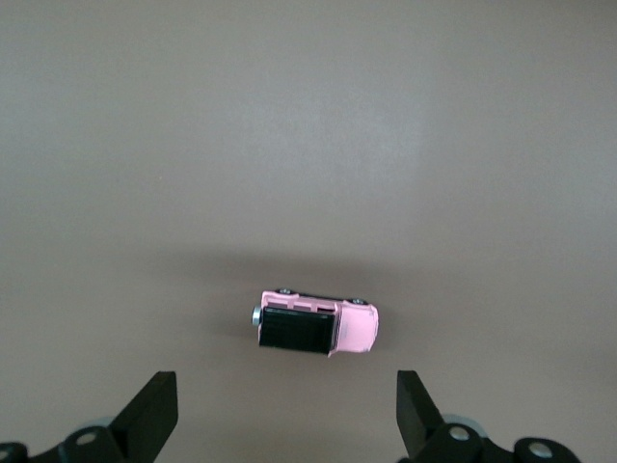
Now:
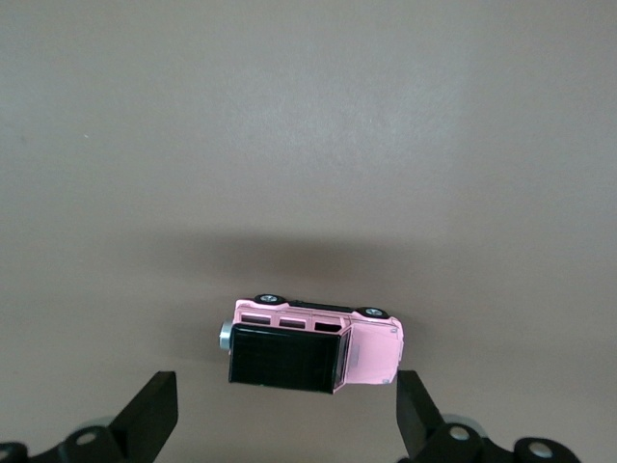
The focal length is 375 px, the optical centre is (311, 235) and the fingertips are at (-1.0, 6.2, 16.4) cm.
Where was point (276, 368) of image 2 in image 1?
[291, 337]
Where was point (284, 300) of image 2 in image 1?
[295, 292]
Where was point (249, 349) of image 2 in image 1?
[273, 323]
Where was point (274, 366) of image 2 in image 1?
[290, 335]
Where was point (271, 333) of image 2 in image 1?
[288, 313]
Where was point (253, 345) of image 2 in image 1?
[276, 321]
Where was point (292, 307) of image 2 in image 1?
[301, 297]
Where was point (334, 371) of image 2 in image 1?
[329, 341]
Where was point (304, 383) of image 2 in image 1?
[310, 347]
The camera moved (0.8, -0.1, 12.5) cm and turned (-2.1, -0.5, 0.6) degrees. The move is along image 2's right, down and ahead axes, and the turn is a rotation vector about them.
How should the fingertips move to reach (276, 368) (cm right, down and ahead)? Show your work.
Same point in image 1: (291, 337)
Lens distortion: small
Corrected for the turn = (291, 337) rotated by (2.1, 0.5, -0.6) degrees = (295, 323)
Shift in y = 323 − 368 = -45 px
Pixels from centre = 323 − 235 = 88 px
Depth = (focal length × move down − pixels from centre × move ahead) ÷ shift = (375 × (-0.1) − 88 × 12.5) ÷ (-45) = (-37.5 − 1100) ÷ (-45) = -1137.5 ÷ (-45) = 25.3 cm
Right of the camera = (x − centre x) × depth ÷ focal length = (276 − 311) × 25.3 ÷ 375 = -2.4 cm
Down from the camera = (y − centre y) × depth ÷ focal length = (368 − 235) × 25.3 ÷ 375 = 9.0 cm
Offset = (right, down, depth) − fingertips = (-2.4, 9.0, 25.3) − (-1.0, 6.2, 16.4) = (-1.4, 2.8, 8.9) cm
If I closed now, would that point be between the fingertips? no
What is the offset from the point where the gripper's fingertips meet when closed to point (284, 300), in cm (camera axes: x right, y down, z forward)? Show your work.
Same point in image 1: (295, 292)
Lens distortion: small, but the parallax is too slight for a reliable depth
Depth ≈ 28.5 cm
Right of the camera = (x − centre x) × depth ÷ focal length = (284 − 311) × 28.5 ÷ 375 = -2.1 cm
Down from the camera = (y − centre y) × depth ÷ focal length = (300 − 235) × 28.5 ÷ 375 = 4.9 cm
Offset = (right, down, depth) − fingertips = (-2.1, 4.9, 28.5) − (-1.0, 6.2, 16.4) = (-1.1, -1.3, 12.1) cm
If I closed now, would that point be between the fingertips? no
